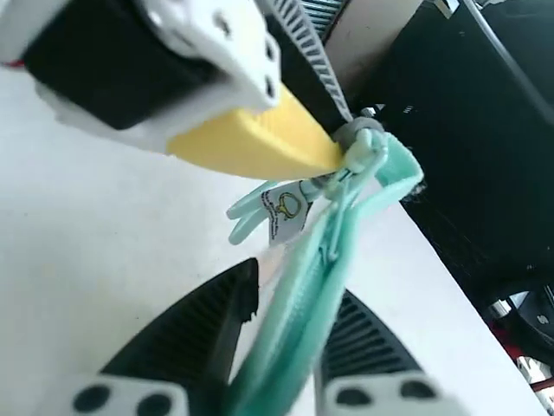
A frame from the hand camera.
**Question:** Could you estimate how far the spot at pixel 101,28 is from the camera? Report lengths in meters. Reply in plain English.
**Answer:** Seen from the camera, the spot at pixel 101,28 lies at a depth of 0.061 meters.

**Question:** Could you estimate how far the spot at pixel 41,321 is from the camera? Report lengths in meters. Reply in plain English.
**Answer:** Seen from the camera, the spot at pixel 41,321 lies at a depth of 0.242 meters.

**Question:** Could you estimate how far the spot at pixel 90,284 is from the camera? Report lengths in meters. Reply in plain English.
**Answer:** Seen from the camera, the spot at pixel 90,284 lies at a depth of 0.267 meters.

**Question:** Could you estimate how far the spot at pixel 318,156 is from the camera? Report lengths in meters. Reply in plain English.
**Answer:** Seen from the camera, the spot at pixel 318,156 lies at a depth of 0.113 meters.

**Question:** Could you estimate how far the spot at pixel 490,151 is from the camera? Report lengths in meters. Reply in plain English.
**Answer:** Seen from the camera, the spot at pixel 490,151 lies at a depth of 0.627 meters.

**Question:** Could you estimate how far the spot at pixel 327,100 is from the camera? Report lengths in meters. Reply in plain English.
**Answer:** Seen from the camera, the spot at pixel 327,100 lies at a depth of 0.137 meters.

